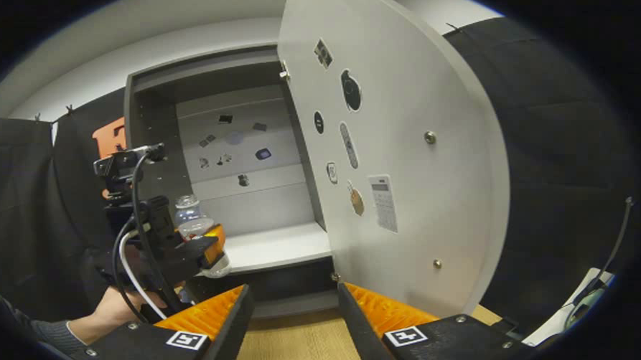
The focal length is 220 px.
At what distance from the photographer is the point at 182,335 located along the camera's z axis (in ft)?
0.167

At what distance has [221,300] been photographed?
0.105 meters

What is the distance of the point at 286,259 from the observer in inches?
19.13

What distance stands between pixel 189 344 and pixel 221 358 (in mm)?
17

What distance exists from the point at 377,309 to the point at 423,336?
1.80 inches

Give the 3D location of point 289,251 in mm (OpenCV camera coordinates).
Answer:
(-78, 209, 533)

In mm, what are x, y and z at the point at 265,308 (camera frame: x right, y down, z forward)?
(-153, 433, 526)

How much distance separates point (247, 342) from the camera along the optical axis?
0.429 meters

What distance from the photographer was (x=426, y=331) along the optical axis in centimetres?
6.0

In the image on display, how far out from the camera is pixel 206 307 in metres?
0.091

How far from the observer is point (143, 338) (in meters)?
0.037

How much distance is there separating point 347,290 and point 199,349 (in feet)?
0.344

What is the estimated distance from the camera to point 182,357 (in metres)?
0.036

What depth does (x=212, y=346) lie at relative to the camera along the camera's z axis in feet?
0.177

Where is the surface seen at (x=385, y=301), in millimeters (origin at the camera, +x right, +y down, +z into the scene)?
(43, 81, 108)
